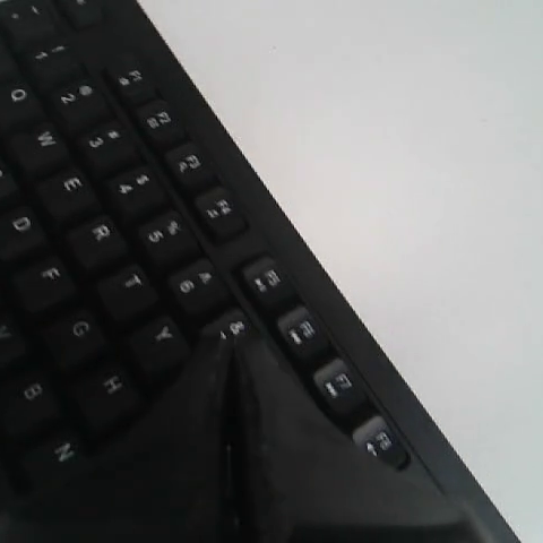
Query: From fingertips to the keyboard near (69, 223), what's the distance?
Result: 3.2 in
